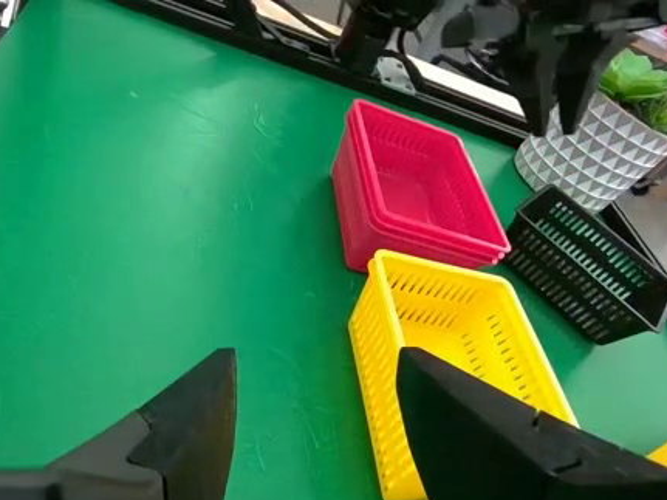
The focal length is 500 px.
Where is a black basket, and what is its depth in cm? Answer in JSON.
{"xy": [629, 308], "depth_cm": 41.4}
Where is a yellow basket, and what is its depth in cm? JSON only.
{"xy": [440, 308], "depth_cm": 35.3}
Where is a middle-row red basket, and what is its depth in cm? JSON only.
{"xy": [395, 149], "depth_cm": 45.5}
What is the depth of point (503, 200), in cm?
55.8
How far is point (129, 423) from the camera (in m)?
0.070
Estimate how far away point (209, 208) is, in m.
0.373
